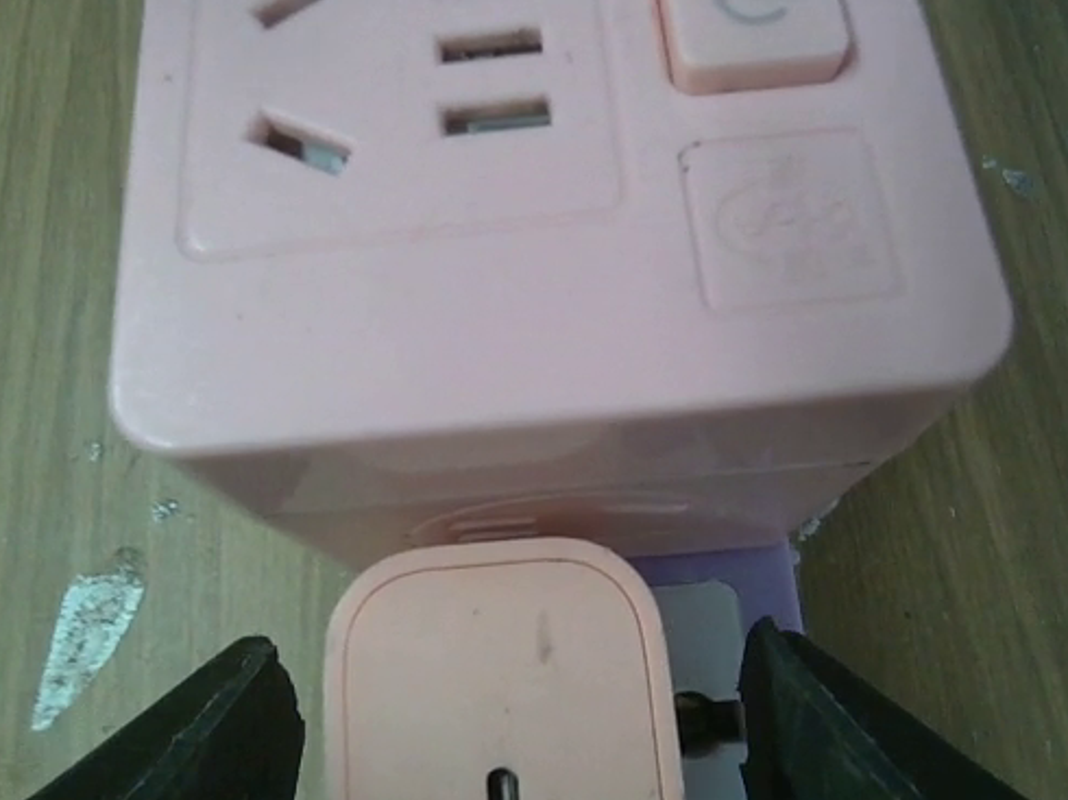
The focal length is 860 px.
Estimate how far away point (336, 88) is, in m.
0.062
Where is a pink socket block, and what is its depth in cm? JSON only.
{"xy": [552, 212], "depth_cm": 5.7}
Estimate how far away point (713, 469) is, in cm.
6.5
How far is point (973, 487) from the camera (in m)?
0.139
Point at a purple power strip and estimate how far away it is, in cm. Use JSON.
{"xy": [761, 572], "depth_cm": 10.8}
